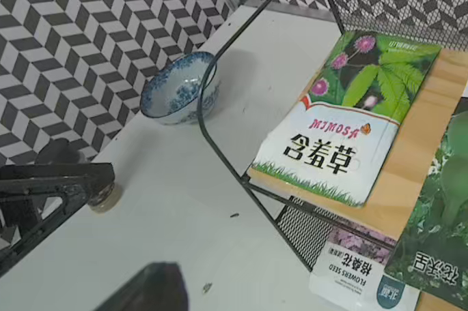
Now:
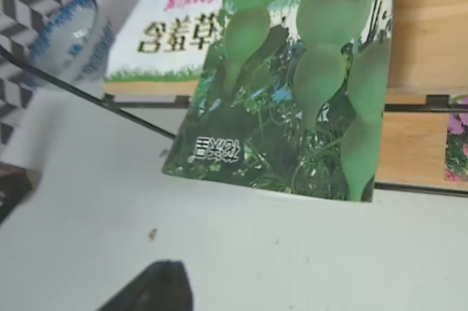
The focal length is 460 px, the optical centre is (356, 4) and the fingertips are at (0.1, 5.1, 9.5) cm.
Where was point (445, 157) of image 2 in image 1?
out of view
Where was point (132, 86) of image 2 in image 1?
[270, 179]
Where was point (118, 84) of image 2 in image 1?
[260, 174]
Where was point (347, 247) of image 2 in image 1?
out of view
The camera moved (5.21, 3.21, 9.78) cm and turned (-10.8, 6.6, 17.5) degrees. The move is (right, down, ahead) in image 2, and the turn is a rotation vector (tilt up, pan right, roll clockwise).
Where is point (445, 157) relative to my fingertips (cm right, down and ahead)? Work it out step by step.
Same point in image 1: out of view, so can't triangulate
Depth by eye ~ 33.1 cm
Right of the camera ~ 6.4 cm
Down from the camera ~ 10.3 cm
From the fingertips = (right, down, depth) - fingertips = (6.4, 10.3, 33.1) - (0.1, 5.1, 9.5) = (6.3, 5.2, 23.6) cm
Is that point where the fingertips would close? no
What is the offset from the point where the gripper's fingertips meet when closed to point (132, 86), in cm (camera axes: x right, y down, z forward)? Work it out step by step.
Same point in image 1: (270, 179)
Lens distortion: small
Without the rotation = (270, 179) rotated by (10.8, -6.6, -17.5) degrees = (263, 114)
Disparity in x = 263 - 132 = 131 px
Pixels from centre = 263 - 356 = -93 px
Depth = (focal length * move right - pixels from centre * move ahead) / disparity = (460 * 5.21 - (-93) * 9.78) / 131 = (2396.6 - (-909.54)) / 131 = 3306.14 / 131 = 25.2 cm
Right of the camera ~ -12.4 cm
Down from the camera ~ 4.2 cm
From the fingertips = (right, down, depth) - fingertips = (-12.4, 4.2, 25.2) - (0.1, 5.1, 9.5) = (-12.5, -0.9, 15.7) cm
Is that point where the fingertips would close? no
